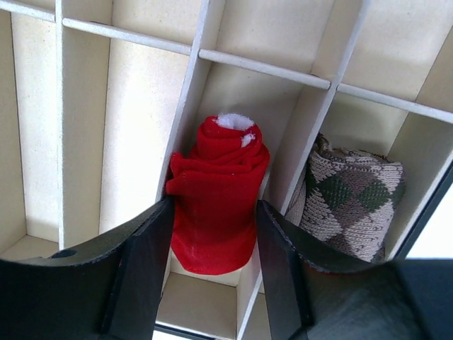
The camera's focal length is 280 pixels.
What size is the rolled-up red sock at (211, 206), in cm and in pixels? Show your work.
Physical span ≈ 8.7 cm
Opposite edges: (200, 274), (227, 114)
Span in pixels = √((227 − 200)² + (274 − 114)²) = 162 px
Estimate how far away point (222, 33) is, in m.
0.15
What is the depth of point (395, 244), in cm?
13.6
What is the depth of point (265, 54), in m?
0.15
